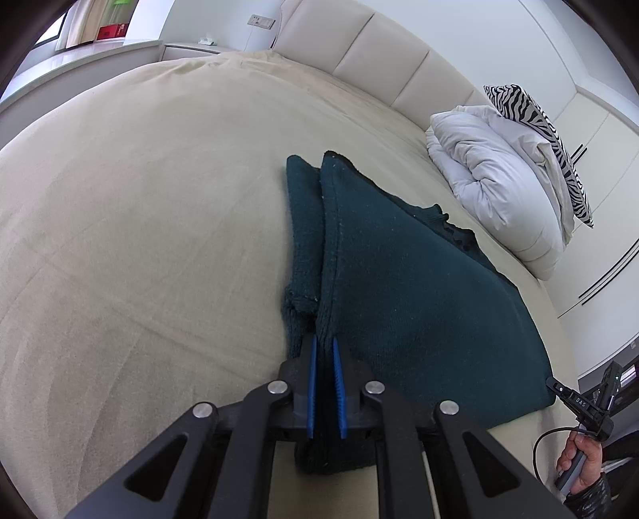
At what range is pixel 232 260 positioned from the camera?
0.111m

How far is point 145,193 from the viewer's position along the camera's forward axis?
10.3cm

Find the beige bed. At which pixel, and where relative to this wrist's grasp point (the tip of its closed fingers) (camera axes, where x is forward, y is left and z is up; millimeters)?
(140,207), offset (-33, 92, 70)

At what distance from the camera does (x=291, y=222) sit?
0.483 ft

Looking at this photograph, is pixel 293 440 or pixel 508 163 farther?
pixel 508 163

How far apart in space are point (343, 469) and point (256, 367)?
0.058 metres

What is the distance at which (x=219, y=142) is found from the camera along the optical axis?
160mm

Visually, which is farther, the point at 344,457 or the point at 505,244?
the point at 505,244

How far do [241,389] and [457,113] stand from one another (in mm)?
827

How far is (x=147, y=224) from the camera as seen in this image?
95mm

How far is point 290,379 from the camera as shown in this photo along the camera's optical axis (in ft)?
0.271

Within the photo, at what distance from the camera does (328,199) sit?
166 millimetres

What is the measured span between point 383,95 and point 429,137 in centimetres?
60.5

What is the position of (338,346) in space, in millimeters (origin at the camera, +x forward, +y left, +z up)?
(104, -8, -31)

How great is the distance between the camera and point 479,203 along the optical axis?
1.570 feet

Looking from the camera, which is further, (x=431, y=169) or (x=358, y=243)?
(x=431, y=169)

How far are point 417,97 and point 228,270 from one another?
1590mm

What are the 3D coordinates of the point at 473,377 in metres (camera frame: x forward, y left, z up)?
(0.151, -0.119, -0.079)

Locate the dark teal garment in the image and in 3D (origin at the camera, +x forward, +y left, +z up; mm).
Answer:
[407, 287], at (157, -59, -8)
